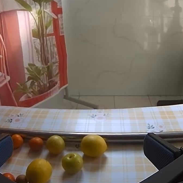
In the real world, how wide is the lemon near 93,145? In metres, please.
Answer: about 0.065 m
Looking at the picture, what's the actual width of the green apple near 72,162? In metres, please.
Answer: about 0.047 m
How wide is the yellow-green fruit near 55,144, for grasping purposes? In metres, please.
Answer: about 0.048 m
